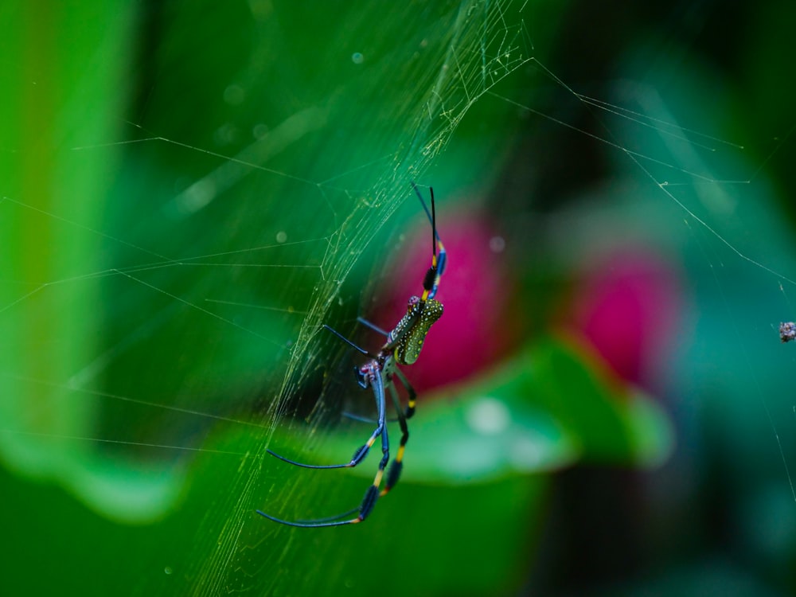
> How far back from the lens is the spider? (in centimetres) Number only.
21.5
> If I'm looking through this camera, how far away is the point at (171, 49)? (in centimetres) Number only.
18.0
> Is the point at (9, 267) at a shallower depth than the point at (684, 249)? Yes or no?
yes
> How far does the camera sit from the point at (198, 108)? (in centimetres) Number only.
18.6
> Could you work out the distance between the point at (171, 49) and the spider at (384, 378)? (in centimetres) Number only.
10.2
